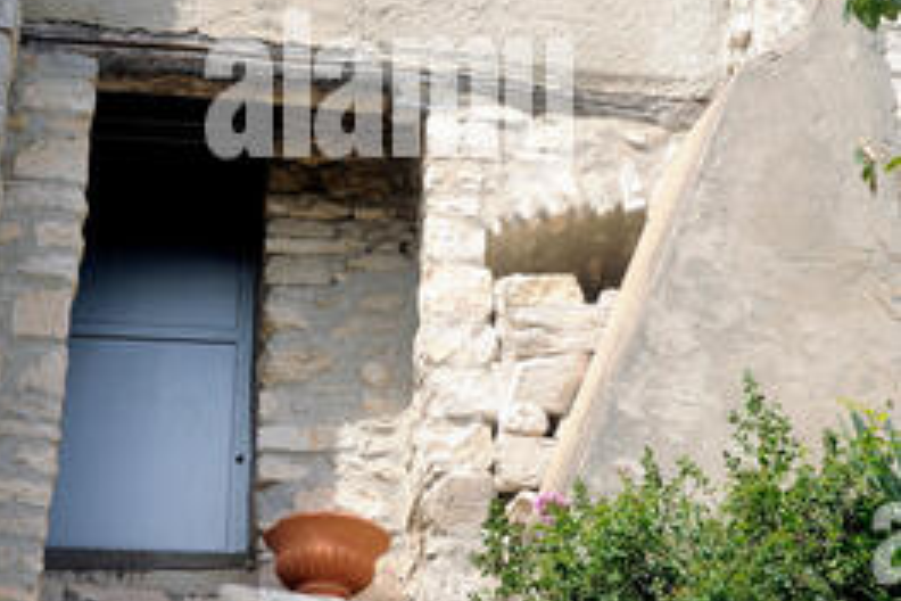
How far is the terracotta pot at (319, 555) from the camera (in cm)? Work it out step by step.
Endpoints: (262, 537), (389, 548)
True size ≈ 39.9 cm
Size in the image = √((389 − 262)² + (548 − 537)²) = 127 px
Focal length ≈ 2010 px
Distance = focal length × true size ÷ size in the image = 2010 × 39.9 ÷ 127 = 631.5 cm
